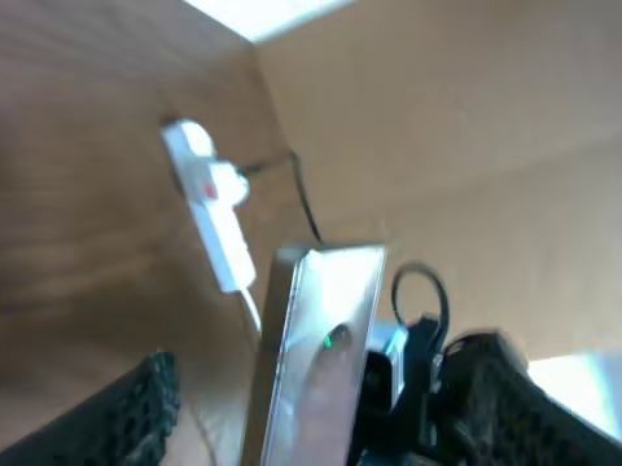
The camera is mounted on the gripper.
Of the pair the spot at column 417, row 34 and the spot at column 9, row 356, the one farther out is the spot at column 417, row 34.
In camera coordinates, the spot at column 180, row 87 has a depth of 550 millimetres.
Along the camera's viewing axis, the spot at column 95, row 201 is 362 millimetres out.
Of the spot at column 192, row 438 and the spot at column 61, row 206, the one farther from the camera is the spot at column 192, row 438.
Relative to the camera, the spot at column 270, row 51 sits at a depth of 865 millimetres.
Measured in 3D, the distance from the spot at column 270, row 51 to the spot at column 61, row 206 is 650 millimetres.
